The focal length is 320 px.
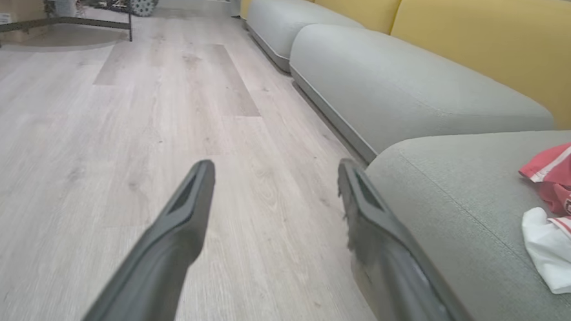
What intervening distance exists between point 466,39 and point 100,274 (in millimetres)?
1581

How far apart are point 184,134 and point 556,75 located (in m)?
1.325

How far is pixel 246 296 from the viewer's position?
0.689 m

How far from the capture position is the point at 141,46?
1980 millimetres

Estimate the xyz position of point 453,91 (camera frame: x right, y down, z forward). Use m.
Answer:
(0.512, -0.212, 0.945)

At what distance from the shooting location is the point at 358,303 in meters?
0.716

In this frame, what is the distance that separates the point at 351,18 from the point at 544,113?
1.503 m

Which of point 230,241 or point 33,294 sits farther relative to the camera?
point 230,241

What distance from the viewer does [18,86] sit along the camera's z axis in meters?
1.293

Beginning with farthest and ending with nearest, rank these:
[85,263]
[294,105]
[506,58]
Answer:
[294,105] > [506,58] > [85,263]

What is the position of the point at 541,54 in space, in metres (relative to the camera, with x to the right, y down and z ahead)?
(0.908, -0.373, 1.062)

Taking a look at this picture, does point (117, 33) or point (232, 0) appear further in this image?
point (232, 0)

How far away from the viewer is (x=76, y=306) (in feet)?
2.010

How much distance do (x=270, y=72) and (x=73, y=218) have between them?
139.8 centimetres

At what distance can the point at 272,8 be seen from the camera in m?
2.072

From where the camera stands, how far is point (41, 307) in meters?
0.598

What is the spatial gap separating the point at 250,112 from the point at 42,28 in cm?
158.9

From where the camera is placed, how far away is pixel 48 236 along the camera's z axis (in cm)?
72.8

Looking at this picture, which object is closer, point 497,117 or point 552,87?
point 497,117

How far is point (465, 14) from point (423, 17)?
267 millimetres

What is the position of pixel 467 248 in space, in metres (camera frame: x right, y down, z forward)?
(0.264, 0.128, 0.466)

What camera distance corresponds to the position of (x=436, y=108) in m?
0.865

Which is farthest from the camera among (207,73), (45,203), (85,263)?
(207,73)
